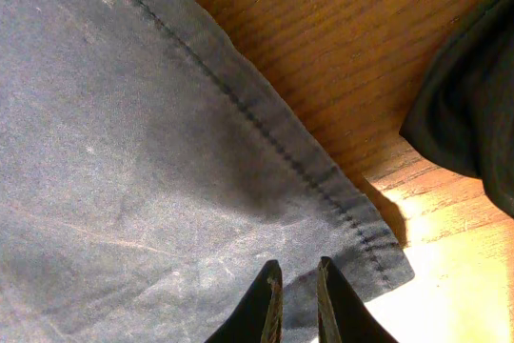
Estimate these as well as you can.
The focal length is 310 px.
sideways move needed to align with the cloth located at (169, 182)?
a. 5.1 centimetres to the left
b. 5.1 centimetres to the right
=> a
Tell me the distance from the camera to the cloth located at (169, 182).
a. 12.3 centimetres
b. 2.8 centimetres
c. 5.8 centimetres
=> a
